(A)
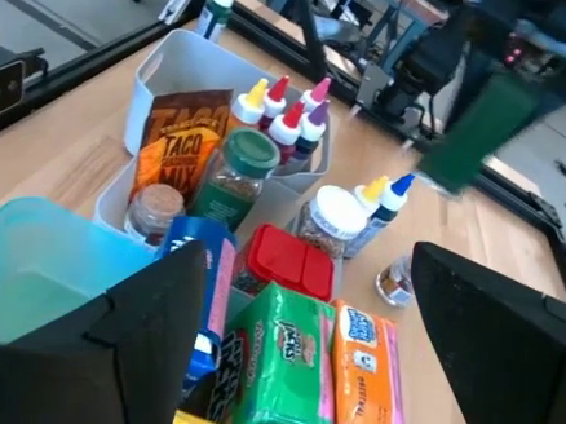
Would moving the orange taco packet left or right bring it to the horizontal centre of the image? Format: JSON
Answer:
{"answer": "right"}
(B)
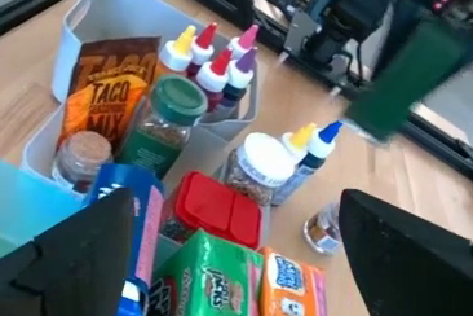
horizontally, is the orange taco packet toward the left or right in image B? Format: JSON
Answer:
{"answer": "left"}
